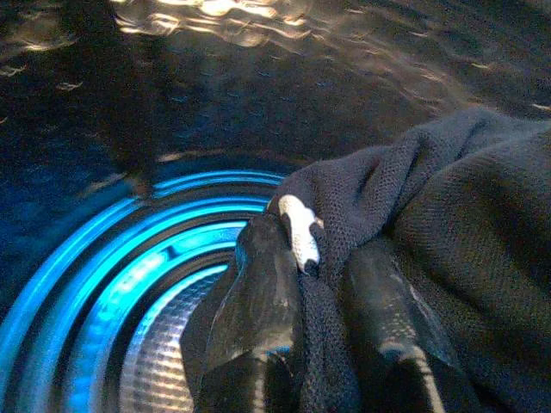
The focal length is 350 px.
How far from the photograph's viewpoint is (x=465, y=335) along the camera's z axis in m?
0.074

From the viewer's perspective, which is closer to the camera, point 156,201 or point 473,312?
point 473,312

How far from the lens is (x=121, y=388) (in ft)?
1.505

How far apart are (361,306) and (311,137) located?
1.297 feet

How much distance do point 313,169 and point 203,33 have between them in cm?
27.9

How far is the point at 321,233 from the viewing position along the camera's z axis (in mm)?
80

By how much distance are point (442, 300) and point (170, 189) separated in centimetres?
50.6

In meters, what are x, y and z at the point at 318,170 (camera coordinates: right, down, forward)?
(0.011, -0.009, 0.096)

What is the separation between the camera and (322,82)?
0.371m

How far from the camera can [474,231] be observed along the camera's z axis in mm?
75

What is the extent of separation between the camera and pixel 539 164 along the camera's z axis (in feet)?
0.232

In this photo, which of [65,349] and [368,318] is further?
[65,349]

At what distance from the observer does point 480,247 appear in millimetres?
74

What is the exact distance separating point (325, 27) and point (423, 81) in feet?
0.341

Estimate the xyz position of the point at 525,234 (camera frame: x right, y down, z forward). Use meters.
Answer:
(0.049, 0.006, 0.069)

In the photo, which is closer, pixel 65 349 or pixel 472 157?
pixel 472 157

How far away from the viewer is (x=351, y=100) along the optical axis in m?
0.376
